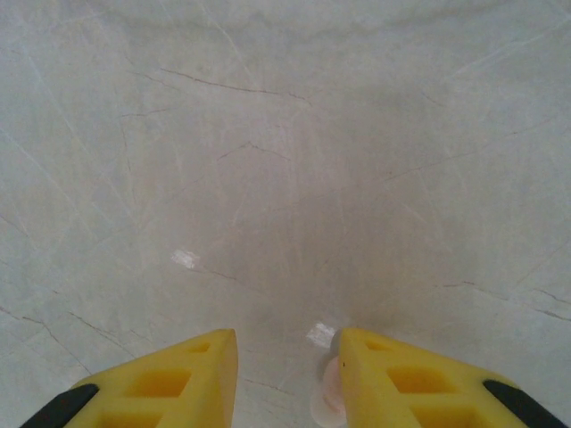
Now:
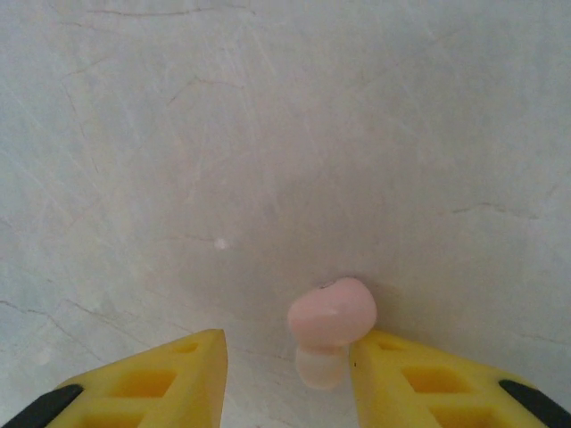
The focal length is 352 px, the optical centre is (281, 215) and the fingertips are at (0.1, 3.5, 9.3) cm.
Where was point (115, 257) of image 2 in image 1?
[133, 280]
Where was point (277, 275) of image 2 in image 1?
[289, 316]
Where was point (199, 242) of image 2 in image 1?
[221, 279]
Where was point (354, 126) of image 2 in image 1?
[378, 207]
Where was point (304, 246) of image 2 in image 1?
[318, 295]
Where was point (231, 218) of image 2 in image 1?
[256, 262]
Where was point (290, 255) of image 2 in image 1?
[303, 301]
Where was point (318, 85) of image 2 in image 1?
[354, 170]
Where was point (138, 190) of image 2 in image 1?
[172, 225]
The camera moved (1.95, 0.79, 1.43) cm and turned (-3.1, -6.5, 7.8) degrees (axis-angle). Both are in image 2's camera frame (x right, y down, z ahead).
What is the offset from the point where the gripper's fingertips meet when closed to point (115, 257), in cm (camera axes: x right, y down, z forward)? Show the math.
Match in image 1: (133, 280)
Lens distortion: small
Without the rotation = (133, 280) rotated by (3.1, 6.5, -7.8) degrees = (187, 274)
Shift in x = 187 - 115 = 72 px
Pixels from centre = 187 - 281 = -94 px
Depth = (focal length × move right - pixels from centre × move ahead) / shift = (352 × 1.95 - (-94) × 1.43) / 72 = (686.4 - (-134.42)) / 72 = 820.82 / 72 = 11.4 cm
Right of the camera = (x - centre x) × depth / focal length = (115 - 281) × 11.4 / 352 = -5.4 cm
Down from the camera = (y - centre y) × depth / focal length = (257 - 215) × 11.4 / 352 = 1.4 cm
Offset = (right, down, depth) - fingertips = (-5.4, 1.4, 11.4) - (0.1, 3.5, 9.3) = (-5.5, -2.1, 2.1) cm
Between the fingers? no
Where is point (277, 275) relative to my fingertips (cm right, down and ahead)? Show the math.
Match in image 1: (289, 316)
Lens distortion: small
Without the rotation = (289, 316) rotated by (3.1, 6.5, -7.8) degrees = (341, 292)
Shift in x = 341 - 277 = 64 px
Pixels from centre = 341 - 281 = 60 px
Depth = (focal length × move right - pixels from centre × move ahead) / shift = (352 × 1.95 - 60 × 1.43) / 64 = (686.4 - 85.8) / 64 = 600.6 / 64 = 9.4 cm
Right of the camera = (x - centre x) × depth / focal length = (277 - 281) × 9.4 / 352 = -0.1 cm
Down from the camera = (y - centre y) × depth / focal length = (275 - 215) × 9.4 / 352 = 1.6 cm
Offset = (right, down, depth) - fingertips = (-0.1, 1.6, 9.4) - (0.1, 3.5, 9.3) = (-0.2, -1.9, 0.1) cm
Between the fingers? maybe
